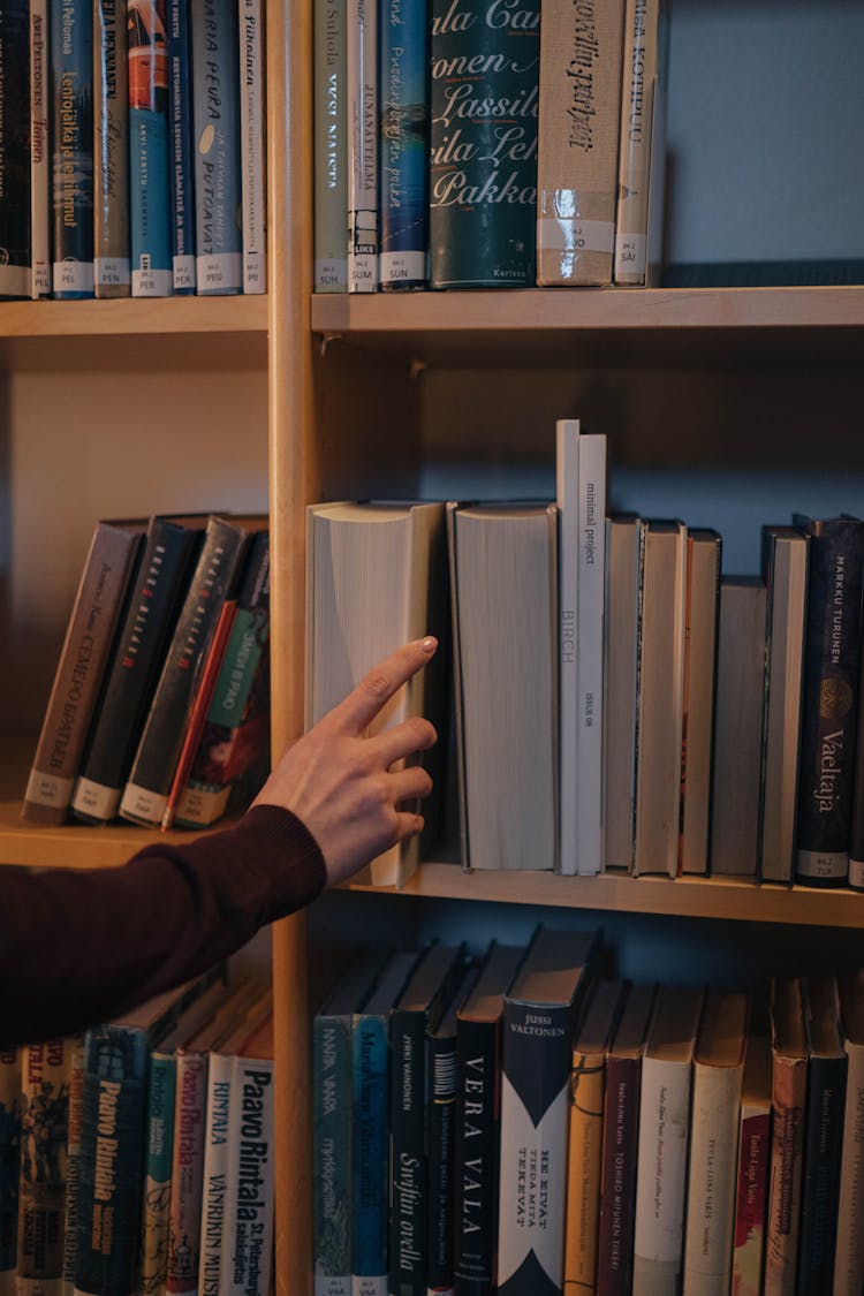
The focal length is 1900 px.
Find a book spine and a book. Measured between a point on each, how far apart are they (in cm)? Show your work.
Book spine: pixel (180, 676), depth ≈ 118.7 cm
Book: pixel (373, 621), depth ≈ 109.2 cm
Difference across the image ≈ 12.8 cm
Depth difference = 118.7 - 109.2 = 9.5 cm
Straight-line distance = √(difference across the image² + depth difference²) = √(12.8² + 9.5²) = 15.9 cm
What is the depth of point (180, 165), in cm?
113.5
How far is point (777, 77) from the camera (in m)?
1.29
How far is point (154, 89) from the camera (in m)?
1.13
